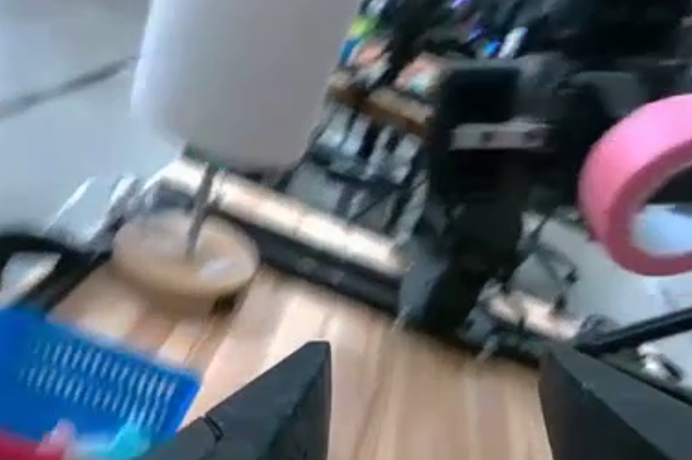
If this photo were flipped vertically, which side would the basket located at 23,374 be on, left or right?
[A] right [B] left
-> [B] left
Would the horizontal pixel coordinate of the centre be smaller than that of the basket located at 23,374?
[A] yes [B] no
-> [B] no
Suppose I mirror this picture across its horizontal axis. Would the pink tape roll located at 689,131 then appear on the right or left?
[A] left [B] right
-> [B] right
